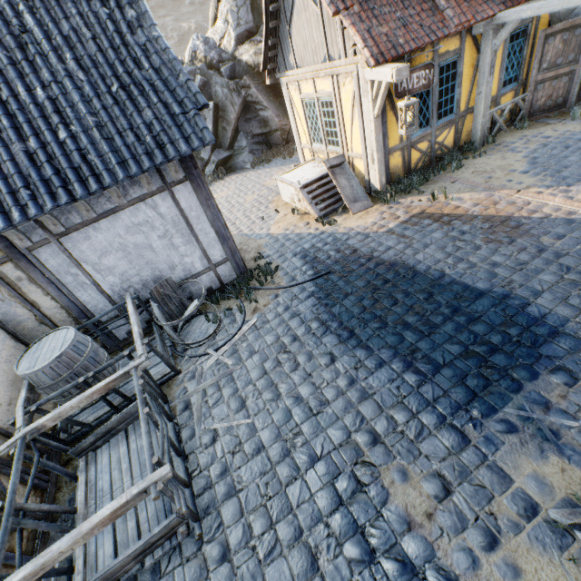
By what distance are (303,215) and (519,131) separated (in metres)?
6.80

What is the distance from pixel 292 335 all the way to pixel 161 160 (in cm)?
333

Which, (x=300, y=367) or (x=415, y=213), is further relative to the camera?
(x=415, y=213)

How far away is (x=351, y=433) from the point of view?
11.7ft

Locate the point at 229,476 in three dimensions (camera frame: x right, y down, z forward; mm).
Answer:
(-756, 2290, 3584)

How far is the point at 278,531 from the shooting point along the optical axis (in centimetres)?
304

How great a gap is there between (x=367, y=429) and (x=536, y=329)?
2659 millimetres

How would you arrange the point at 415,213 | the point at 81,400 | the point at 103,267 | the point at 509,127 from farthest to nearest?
the point at 509,127, the point at 415,213, the point at 103,267, the point at 81,400

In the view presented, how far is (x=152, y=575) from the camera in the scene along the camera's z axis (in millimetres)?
3061

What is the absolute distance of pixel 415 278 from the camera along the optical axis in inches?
206

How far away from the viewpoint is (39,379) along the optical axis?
430 centimetres

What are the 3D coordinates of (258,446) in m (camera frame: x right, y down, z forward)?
(-0.42, 2.01, 3.76)

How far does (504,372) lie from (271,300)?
12.7ft

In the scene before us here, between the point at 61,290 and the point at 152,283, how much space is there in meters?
1.46

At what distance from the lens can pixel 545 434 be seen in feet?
9.91

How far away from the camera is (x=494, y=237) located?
214 inches

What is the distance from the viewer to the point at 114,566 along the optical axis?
2.89 m

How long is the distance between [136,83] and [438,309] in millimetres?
5628

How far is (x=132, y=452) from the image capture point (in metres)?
4.05

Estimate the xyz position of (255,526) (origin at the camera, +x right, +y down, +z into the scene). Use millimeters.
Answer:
(-376, 2541, 3121)

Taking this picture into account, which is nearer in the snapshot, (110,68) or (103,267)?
(110,68)

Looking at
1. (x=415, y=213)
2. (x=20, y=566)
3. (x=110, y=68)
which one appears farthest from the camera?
(x=415, y=213)

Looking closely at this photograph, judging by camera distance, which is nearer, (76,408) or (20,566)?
(20,566)
